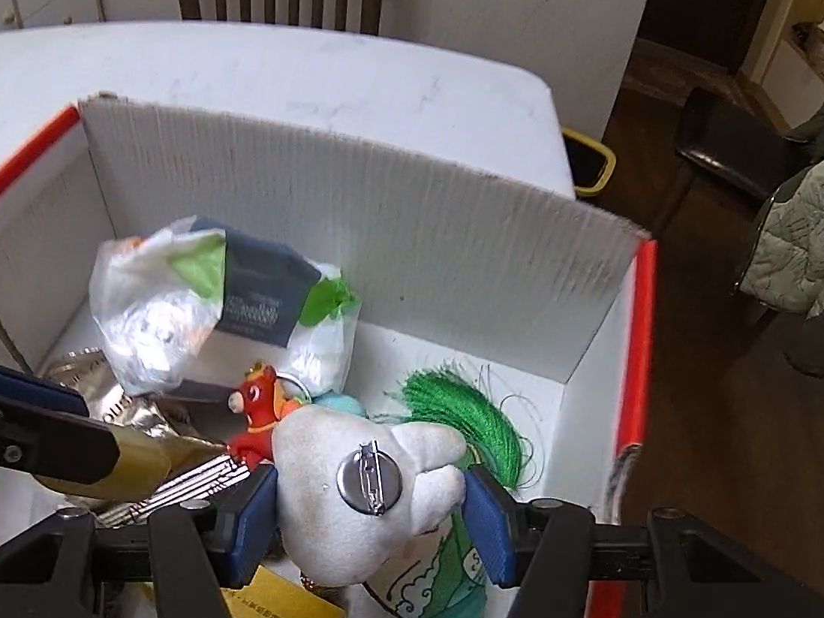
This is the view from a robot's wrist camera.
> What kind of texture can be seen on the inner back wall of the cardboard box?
Fine vertical ridges
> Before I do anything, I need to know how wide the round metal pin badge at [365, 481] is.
The round metal pin badge at [365, 481]: about 1.7 cm.
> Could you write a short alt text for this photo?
A gripper holds a white plush item with a metal pin on it over an open box of small trinkets and packets.
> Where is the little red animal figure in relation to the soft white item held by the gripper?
The red animal figure is just to the left of the soft white item.
